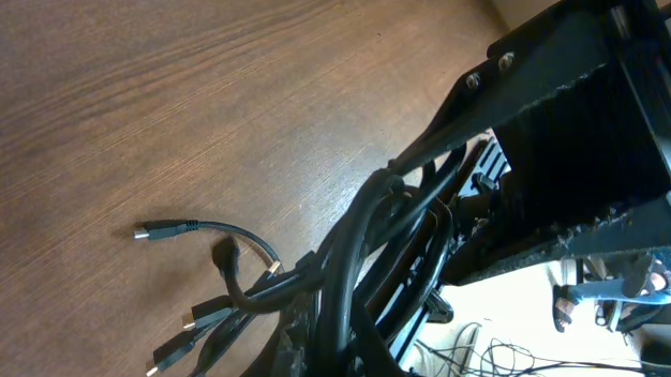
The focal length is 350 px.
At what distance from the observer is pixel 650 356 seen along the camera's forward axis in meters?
2.775

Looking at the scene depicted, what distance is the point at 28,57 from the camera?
0.278 m

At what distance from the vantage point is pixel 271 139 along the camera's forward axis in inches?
15.15

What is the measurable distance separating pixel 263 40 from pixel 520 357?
6.871ft

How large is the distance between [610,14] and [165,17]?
370 millimetres

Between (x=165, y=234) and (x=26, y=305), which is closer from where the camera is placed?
(x=26, y=305)

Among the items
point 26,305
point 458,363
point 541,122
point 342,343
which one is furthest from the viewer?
point 458,363

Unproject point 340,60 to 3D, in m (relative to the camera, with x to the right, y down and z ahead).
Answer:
(0.007, -0.174, 0.473)

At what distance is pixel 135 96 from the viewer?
31.6 cm

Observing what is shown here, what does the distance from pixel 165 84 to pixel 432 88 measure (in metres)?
0.413

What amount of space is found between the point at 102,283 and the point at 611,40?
0.341 meters

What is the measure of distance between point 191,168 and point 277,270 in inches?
5.09

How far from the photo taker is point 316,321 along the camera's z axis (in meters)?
0.077

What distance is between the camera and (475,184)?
0.531m

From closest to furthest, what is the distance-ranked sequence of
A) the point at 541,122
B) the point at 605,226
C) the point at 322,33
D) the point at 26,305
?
the point at 605,226, the point at 541,122, the point at 26,305, the point at 322,33

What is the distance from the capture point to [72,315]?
25.5 centimetres

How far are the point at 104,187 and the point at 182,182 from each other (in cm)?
6.2

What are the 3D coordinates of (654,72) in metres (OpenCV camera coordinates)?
(0.107, -0.039, 0.116)

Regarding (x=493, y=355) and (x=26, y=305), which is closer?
(x=26, y=305)

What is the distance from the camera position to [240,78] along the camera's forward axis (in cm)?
38.1

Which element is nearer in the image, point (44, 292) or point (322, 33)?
point (44, 292)

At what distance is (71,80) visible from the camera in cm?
29.0

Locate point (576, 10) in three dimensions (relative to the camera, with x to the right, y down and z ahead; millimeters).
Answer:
(88, -65, 126)
